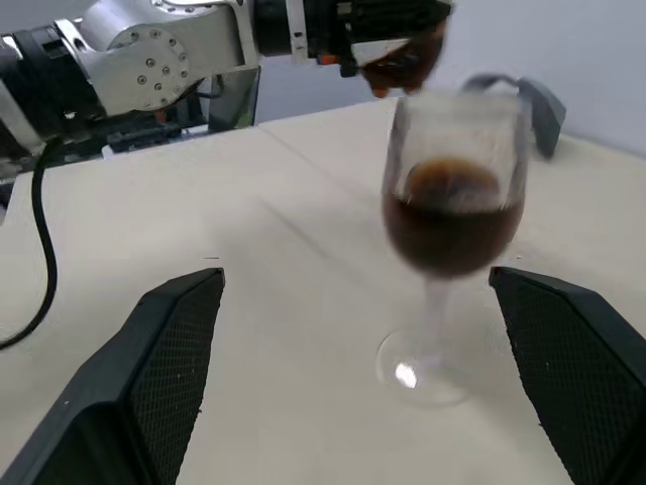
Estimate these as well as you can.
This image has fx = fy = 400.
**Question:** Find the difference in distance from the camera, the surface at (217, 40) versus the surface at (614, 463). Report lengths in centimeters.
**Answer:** Depth difference is 20.6 centimeters.

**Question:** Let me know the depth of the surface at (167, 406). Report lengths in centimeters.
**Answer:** Estimated at 6.8 centimeters.

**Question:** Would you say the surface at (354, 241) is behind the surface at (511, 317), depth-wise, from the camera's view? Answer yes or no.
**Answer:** yes

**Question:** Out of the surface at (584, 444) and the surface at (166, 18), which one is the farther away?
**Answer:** The surface at (166, 18), it's more distant.

